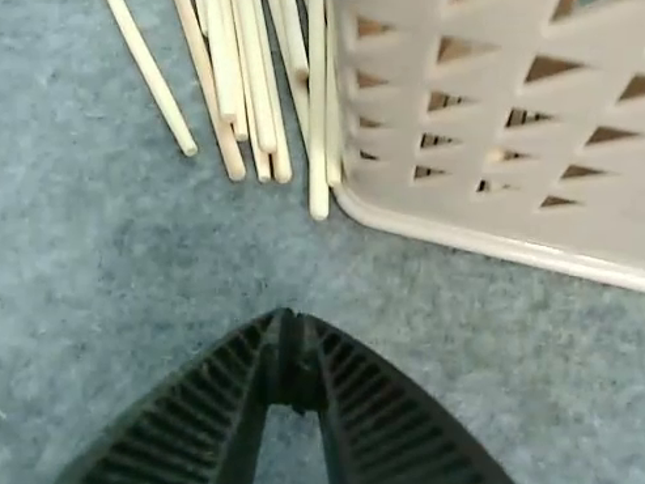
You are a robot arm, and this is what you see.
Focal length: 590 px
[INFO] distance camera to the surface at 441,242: 170 mm
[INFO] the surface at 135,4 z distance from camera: 225 mm
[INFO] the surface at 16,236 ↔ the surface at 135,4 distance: 101 mm
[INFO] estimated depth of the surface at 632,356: 157 mm
